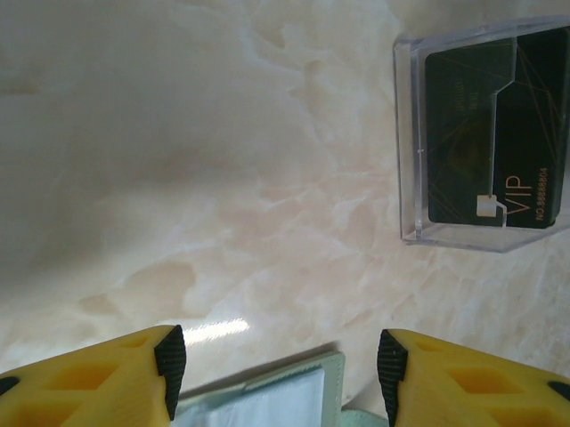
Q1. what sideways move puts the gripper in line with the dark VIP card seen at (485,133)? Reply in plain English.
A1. Centering the tool tip on the dark VIP card seen at (485,133) calls for a sideways translation of 0.094 m to the right.

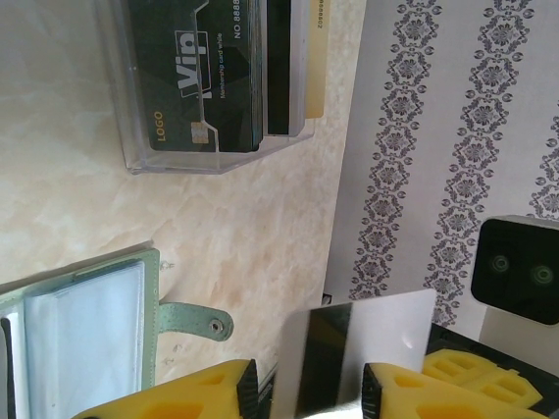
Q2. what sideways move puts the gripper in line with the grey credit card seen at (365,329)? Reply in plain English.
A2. Centering the tool tip on the grey credit card seen at (365,329) calls for a sideways translation of 0.013 m to the right.

